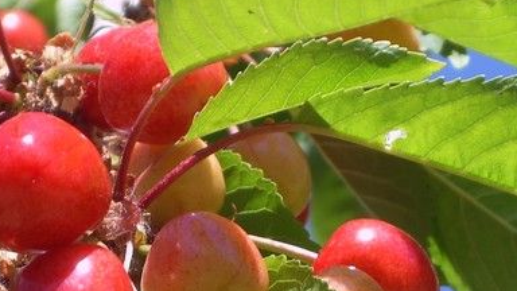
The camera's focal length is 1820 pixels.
Along the viewing direction, how far away is the cherry stem @ column 214, row 150? (in cm)
Answer:
Roughly 27.7 centimetres from the viewpoint.
Measure the straight-line distance from pixel column 225, row 109 to the cherry stem @ column 214, row 150. (in cm)
Answer:
They're about 1.1 centimetres apart.
i need the depth for pixel column 76, row 232
(in cm)
Answer:
Maybe 26.5 centimetres.
What is the depth value of pixel column 61, row 197? (in cm)
Answer:
Depth: 26.1 centimetres.
Estimate the true distance between pixel column 61, row 197 and pixel column 443, row 112. (in cm)
Answer:
Around 5.7 centimetres, point to point.
